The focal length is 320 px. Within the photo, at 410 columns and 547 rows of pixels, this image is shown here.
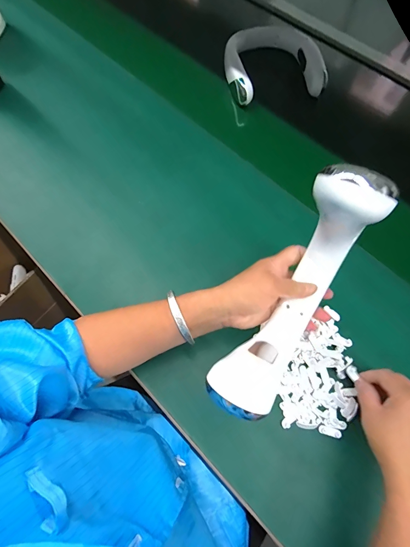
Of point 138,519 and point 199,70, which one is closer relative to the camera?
point 138,519

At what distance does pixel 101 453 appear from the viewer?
0.897 ft

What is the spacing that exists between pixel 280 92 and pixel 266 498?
0.942 m

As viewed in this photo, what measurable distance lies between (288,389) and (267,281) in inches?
6.48

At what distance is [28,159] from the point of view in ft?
1.938

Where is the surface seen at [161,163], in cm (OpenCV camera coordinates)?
(-8.2, -20.8, 60.1)

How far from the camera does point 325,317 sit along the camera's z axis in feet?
1.237

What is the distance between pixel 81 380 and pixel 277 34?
0.779 meters

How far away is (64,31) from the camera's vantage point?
0.748 meters

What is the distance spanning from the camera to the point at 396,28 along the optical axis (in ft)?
4.780

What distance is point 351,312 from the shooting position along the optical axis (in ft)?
1.989

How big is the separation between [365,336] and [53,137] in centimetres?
69.8

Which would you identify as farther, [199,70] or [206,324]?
[199,70]

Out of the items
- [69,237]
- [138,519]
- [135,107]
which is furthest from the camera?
[135,107]

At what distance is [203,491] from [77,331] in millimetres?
279

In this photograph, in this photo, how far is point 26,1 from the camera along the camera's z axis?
78.3cm

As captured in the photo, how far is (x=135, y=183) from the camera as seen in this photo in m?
0.589

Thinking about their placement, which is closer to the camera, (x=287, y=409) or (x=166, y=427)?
(x=287, y=409)

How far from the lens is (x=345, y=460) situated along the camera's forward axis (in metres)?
0.400

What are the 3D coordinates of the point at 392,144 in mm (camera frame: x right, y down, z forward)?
(899, -620, 1526)

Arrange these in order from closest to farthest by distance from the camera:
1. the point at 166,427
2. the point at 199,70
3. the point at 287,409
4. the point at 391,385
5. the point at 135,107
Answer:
1. the point at 391,385
2. the point at 287,409
3. the point at 166,427
4. the point at 135,107
5. the point at 199,70

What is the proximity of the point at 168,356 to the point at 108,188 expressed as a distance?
323 millimetres

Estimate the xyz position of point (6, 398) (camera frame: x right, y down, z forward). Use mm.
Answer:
(-167, 105, 267)
